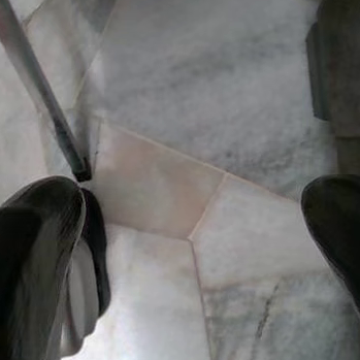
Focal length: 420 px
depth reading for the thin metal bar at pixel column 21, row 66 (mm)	389
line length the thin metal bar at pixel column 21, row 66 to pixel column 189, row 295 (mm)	420
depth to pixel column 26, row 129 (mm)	611
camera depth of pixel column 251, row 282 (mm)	651
